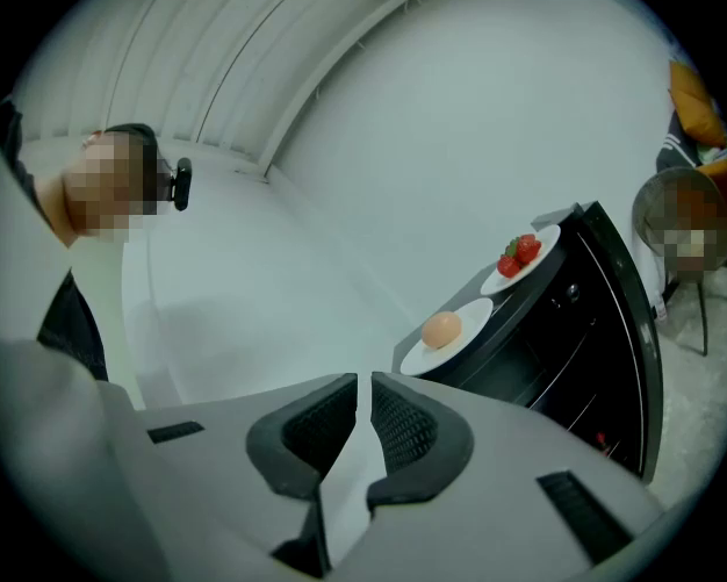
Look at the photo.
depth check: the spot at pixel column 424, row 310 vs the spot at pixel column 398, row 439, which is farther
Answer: spot at pixel column 424, row 310
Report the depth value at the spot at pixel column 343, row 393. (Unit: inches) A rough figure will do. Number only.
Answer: 4
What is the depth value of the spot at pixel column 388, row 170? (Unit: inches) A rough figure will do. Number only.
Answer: 32
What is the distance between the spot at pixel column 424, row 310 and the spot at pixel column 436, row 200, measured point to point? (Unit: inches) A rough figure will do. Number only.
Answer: 22
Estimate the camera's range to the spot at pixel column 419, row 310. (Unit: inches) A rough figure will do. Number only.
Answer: 35
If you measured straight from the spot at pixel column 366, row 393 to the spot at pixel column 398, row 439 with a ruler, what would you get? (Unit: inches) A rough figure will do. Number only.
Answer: 25
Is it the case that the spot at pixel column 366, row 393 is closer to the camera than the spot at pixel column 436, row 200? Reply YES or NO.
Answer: YES
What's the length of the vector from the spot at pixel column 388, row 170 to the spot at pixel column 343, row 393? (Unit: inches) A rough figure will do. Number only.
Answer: 40
